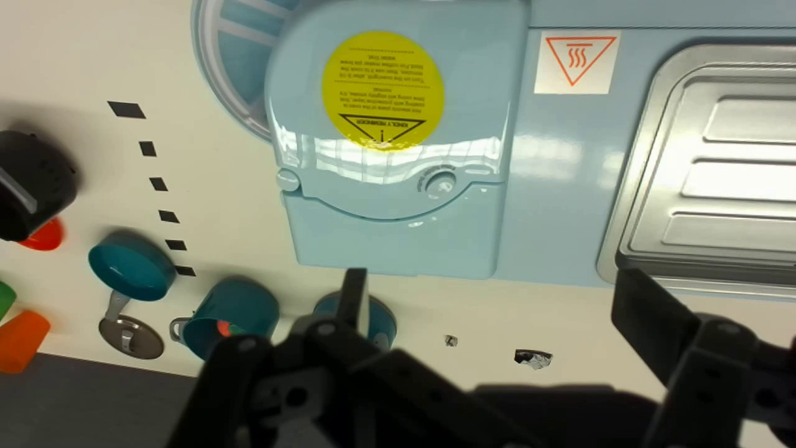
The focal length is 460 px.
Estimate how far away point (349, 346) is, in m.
0.11
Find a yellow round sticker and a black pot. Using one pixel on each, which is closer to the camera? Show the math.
Yellow round sticker: pixel (383, 89), depth: about 23.5 cm
Black pot: pixel (30, 186), depth: about 51.1 cm
Comparison: 23.5 < 51.1
Closer to the camera: yellow round sticker
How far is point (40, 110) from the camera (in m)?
0.53
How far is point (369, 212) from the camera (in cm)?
28.4
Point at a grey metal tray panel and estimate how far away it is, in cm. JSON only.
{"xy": [740, 180], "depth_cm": 24.9}
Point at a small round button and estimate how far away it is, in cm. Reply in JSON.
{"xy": [441, 183], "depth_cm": 26.2}
